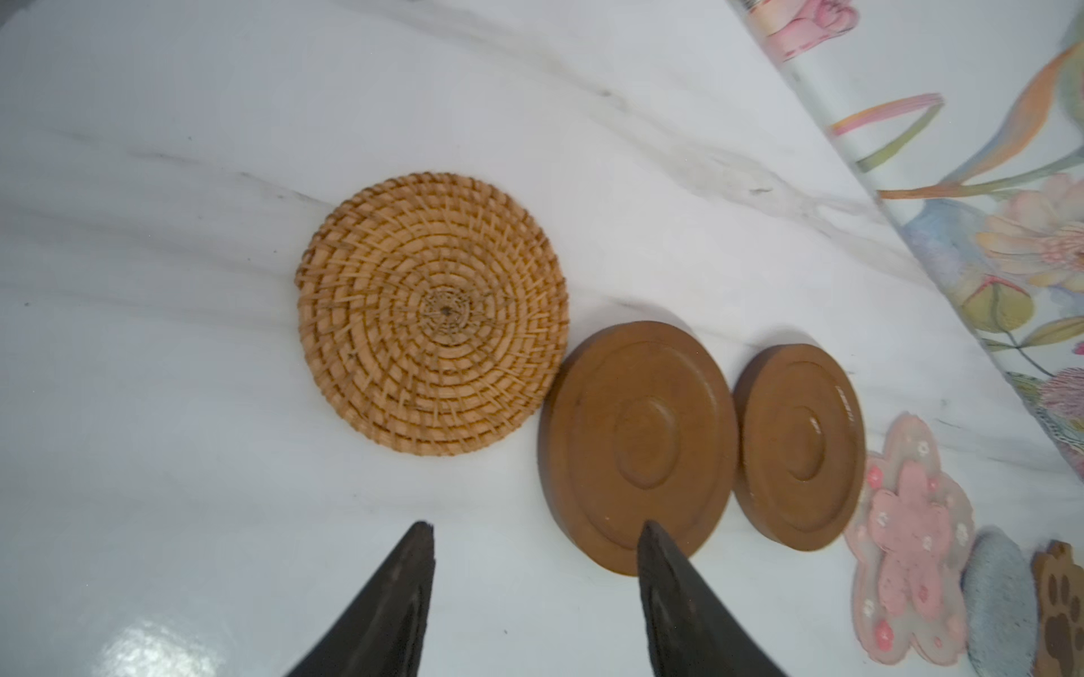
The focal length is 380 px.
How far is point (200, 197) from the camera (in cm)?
12.9
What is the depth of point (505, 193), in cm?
16.9
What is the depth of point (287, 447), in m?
0.133
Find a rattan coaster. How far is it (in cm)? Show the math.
Position in the image: (435, 302)
Edge pixels: (419, 173), (447, 454)
Apparent size = √((447 - 419)² + (454 - 173)²) = 282 px
Actual size ≈ 10.6 cm
Distance = focal length × actual size / apparent size = 380 × 10.6 / 282 = 14.3 cm
